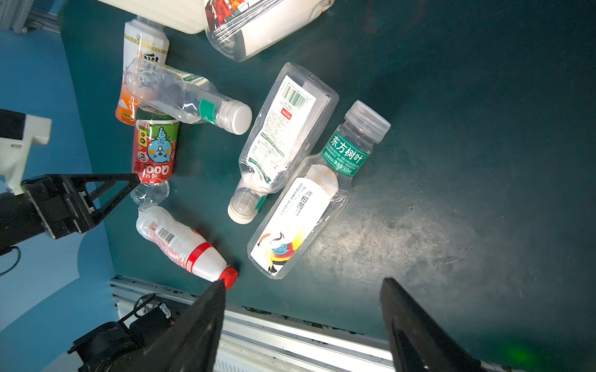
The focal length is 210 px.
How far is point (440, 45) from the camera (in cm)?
18.7
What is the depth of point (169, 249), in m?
0.350
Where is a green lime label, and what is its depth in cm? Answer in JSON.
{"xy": [344, 157], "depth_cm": 19.2}
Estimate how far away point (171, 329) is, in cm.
6.9
